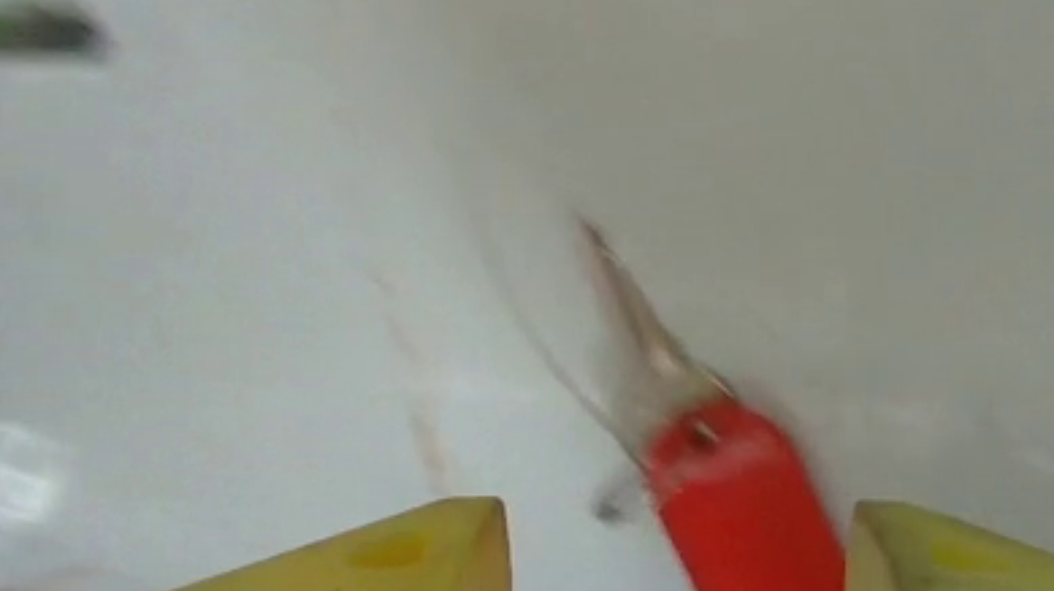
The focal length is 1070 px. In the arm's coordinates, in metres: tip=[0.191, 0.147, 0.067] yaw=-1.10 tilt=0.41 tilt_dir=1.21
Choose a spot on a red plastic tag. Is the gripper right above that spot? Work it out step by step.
Red plastic tag: at (735, 494)
Going straight down, the gripper lands at: (794, 355)
Gap right in the image ≈ -0.006 m
Gap up in the image ≈ -0.019 m
Image right, in the arm's axes = (cos(yaw), sin(yaw)) = (cos(-1.10), sin(-1.10)) = (0.454, -0.891)
Image up, in the arm's axes = (-sin(yaw), cos(yaw)) = (0.891, 0.454)
Move = gap right × image right + gap up × image up = -0.006 × (0.454, -0.891) + (-0.019) × (0.891, 0.454) = (-0.020, -0.003) m
Target = tip + move = (0.191, 0.147) + (-0.020, -0.003) = (0.171, 0.144) m
Distance to move = √((-0.020)² + (-0.003)²) = 0.02022 m
Lined up (within 0.02 m)? 0.02022 ≥ 0.02, so no
